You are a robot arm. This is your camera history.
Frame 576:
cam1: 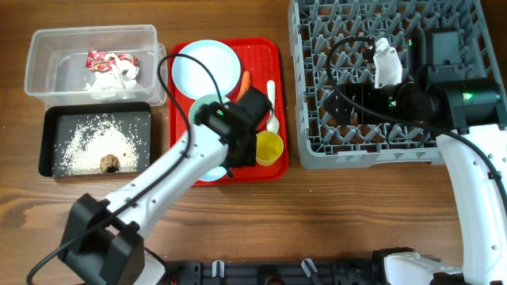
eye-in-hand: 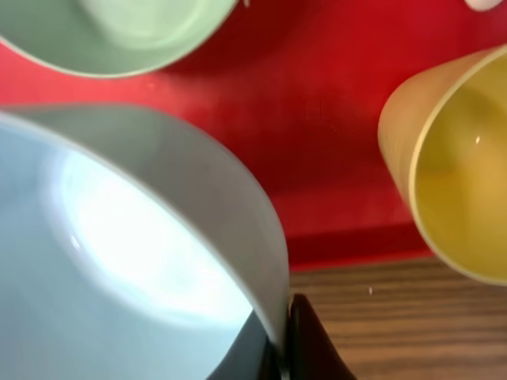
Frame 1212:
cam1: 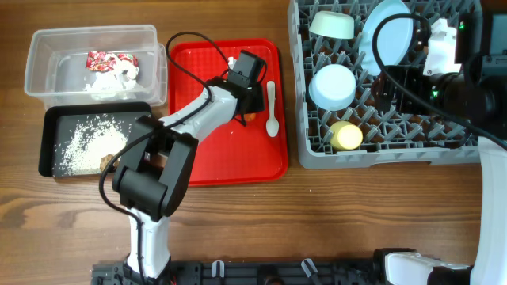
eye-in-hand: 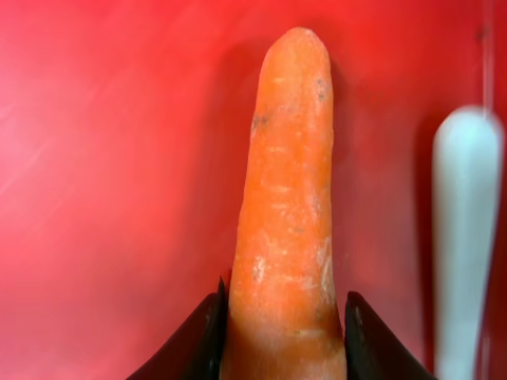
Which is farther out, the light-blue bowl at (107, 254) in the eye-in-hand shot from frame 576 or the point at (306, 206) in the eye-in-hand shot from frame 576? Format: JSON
{"value": "point at (306, 206) in the eye-in-hand shot from frame 576"}
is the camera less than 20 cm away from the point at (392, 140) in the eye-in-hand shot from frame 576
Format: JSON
{"value": true}
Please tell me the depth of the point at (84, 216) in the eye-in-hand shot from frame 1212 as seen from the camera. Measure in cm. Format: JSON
{"value_cm": 9.6}
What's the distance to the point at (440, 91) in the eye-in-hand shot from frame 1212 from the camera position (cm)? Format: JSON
{"value_cm": 10.3}
